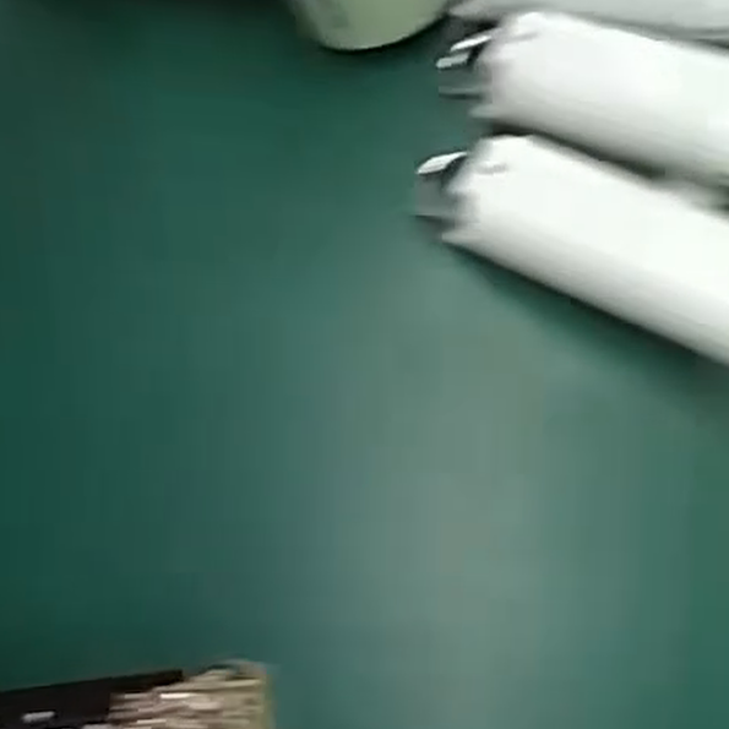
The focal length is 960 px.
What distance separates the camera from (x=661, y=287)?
0.975 ft

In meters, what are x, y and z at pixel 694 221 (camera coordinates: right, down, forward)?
(0.104, -0.045, 0.300)

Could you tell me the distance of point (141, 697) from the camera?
0.287m

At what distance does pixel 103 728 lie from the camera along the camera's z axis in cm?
29.0

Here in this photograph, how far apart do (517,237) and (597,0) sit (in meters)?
0.094

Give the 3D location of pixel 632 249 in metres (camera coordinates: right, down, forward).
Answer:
(0.085, -0.036, 0.303)

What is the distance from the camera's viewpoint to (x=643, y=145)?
12.96 inches

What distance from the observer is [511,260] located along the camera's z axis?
0.332 meters

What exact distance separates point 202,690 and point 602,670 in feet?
1.617

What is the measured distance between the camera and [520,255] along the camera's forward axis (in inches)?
12.88

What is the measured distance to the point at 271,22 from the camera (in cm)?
41.1

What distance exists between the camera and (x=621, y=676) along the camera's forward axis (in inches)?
26.92

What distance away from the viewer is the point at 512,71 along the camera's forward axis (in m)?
0.346

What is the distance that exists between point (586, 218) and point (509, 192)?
0.027 meters

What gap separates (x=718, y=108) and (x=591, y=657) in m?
0.494

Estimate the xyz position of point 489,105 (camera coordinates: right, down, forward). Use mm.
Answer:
(46, -91, 358)
